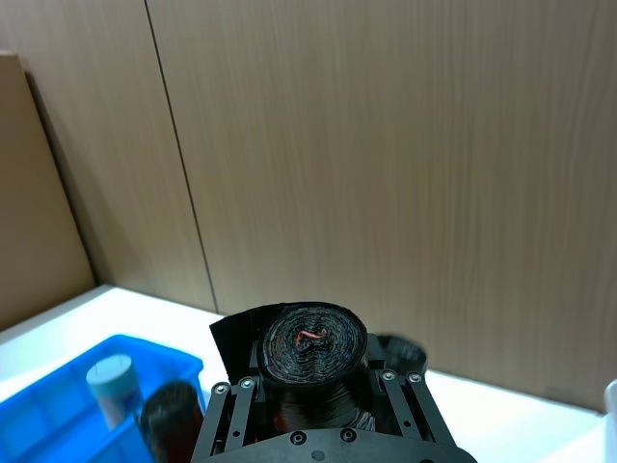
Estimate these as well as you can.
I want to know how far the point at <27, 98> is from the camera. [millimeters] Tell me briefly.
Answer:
The point at <27, 98> sits 756 millimeters from the camera.
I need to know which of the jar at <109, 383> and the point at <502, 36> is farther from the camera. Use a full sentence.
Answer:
Of the two, the jar at <109, 383> and the point at <502, 36>, the farther is the jar at <109, 383>.
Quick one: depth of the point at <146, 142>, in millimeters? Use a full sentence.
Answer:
The distance between the lens and the point at <146, 142> is 638 millimeters.
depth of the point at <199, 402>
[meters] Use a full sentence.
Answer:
In this image, the depth of the point at <199, 402> is roughly 0.265 meters.
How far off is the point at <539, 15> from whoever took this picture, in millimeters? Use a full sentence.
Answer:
The range from the camera to the point at <539, 15> is 310 millimeters.
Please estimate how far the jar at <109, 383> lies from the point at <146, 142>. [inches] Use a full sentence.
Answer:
The estimated distance from the point at <146, 142> to the jar at <109, 383> is 15.4 inches.
